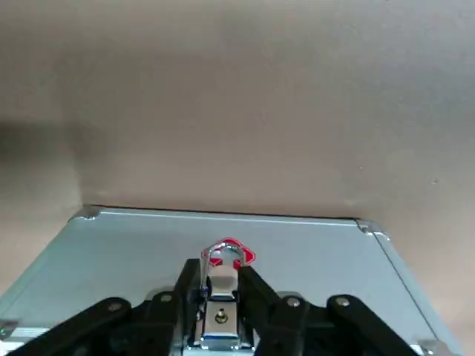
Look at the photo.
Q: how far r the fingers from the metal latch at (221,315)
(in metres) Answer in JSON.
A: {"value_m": 0.022}
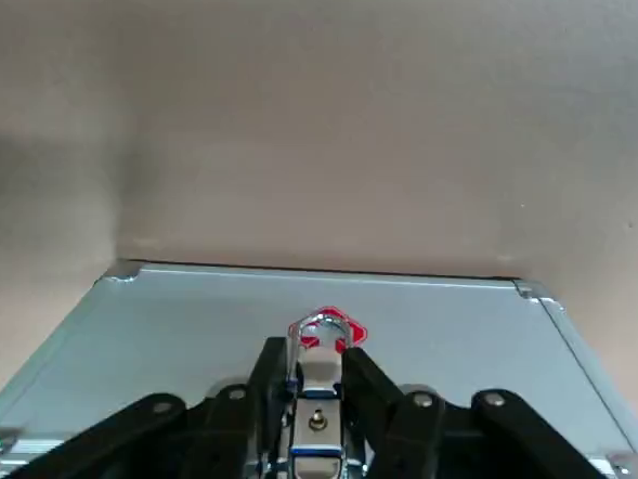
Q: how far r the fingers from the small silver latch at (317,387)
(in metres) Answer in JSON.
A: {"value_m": 0.010}
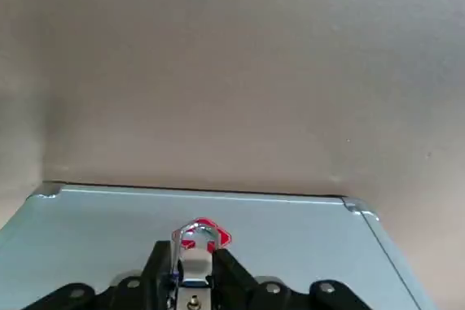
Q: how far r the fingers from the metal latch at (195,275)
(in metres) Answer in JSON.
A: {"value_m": 0.008}
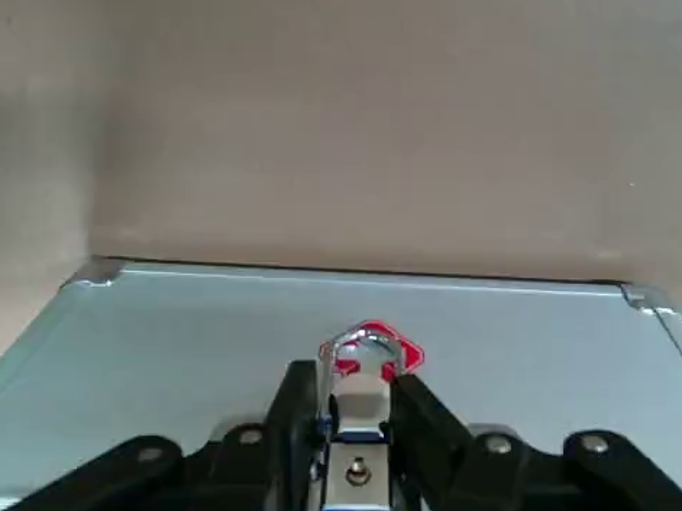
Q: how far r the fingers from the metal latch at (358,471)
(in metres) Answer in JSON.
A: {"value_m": 0.023}
